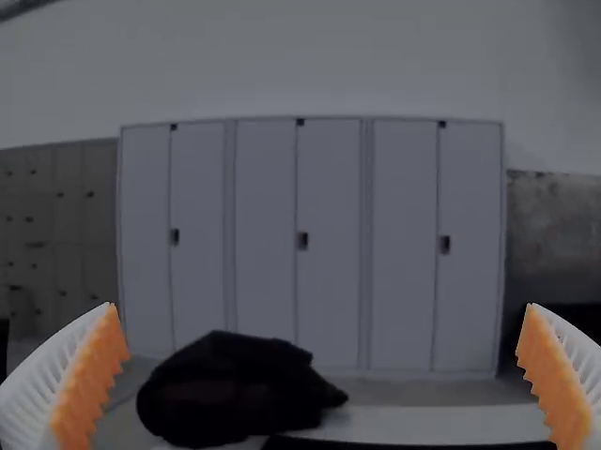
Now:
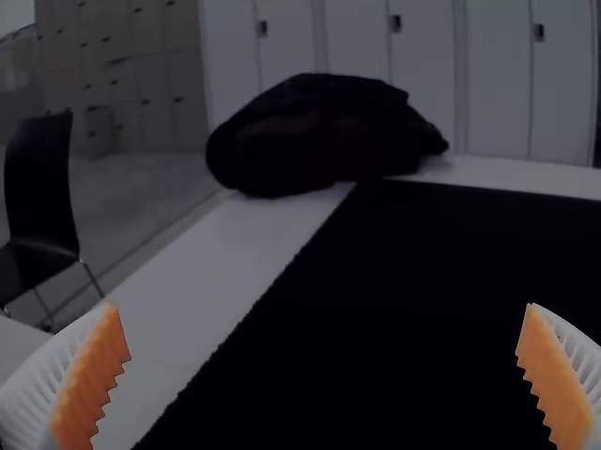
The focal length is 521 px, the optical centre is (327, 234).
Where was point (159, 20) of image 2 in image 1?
[79, 211]
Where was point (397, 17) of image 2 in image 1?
[305, 234]
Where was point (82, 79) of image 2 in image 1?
[5, 254]
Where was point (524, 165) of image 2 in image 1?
[416, 411]
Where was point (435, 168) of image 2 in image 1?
[336, 421]
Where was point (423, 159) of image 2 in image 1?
[324, 412]
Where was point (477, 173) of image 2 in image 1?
[372, 425]
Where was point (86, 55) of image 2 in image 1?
[11, 231]
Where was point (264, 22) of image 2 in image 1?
[176, 231]
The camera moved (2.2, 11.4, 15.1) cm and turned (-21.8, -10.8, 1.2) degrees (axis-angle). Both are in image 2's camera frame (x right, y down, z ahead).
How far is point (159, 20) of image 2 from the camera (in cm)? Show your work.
Match in image 1: (79, 211)
Lens distortion: too large to triangulate
Depth ≈ 373.8 cm
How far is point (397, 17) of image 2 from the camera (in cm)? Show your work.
Match in image 1: (305, 234)
Lens distortion: too large to triangulate
Depth ≈ 318.2 cm
